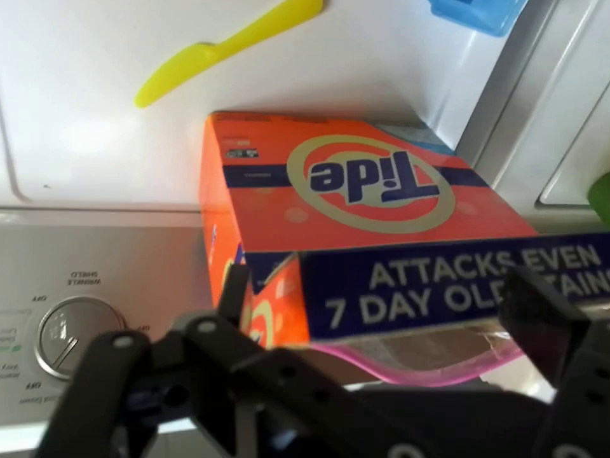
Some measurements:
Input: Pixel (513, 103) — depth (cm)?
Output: 48.3
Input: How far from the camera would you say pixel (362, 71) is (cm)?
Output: 41.7
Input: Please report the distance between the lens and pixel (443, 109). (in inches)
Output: 18.3
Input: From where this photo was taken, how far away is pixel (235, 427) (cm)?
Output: 10.0
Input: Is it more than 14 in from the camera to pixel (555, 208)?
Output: yes
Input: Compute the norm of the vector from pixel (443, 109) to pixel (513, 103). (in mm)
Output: 78
